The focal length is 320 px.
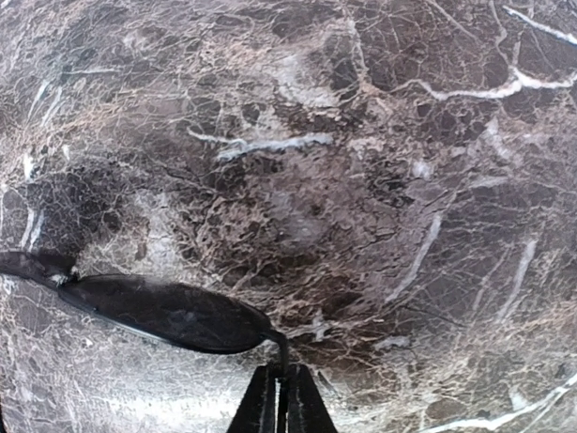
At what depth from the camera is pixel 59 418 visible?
0.13 m

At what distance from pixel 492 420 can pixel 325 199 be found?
140 mm

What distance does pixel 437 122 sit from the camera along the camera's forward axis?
12.5 cm

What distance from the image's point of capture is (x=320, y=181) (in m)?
0.13

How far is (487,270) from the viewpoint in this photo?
0.396 ft

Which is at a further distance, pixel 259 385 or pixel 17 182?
pixel 17 182

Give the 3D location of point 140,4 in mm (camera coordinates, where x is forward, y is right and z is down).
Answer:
(136, -80, -115)

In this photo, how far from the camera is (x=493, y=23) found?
0.411 feet

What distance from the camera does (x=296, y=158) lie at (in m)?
0.13

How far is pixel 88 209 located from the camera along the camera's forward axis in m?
0.13

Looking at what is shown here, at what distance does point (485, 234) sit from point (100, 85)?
7.66 inches

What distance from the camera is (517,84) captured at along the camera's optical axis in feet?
0.41

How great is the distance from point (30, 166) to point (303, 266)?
15.4cm

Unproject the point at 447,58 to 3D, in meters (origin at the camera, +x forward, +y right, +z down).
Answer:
(0.126, 0.075, -0.073)

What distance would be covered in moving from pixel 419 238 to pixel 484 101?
0.07m

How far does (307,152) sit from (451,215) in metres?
0.07

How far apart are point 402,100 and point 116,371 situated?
180 mm

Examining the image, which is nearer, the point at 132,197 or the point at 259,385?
the point at 259,385

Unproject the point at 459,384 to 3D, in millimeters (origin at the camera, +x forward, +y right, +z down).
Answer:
(119, 78, 76)

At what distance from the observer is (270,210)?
12.7cm
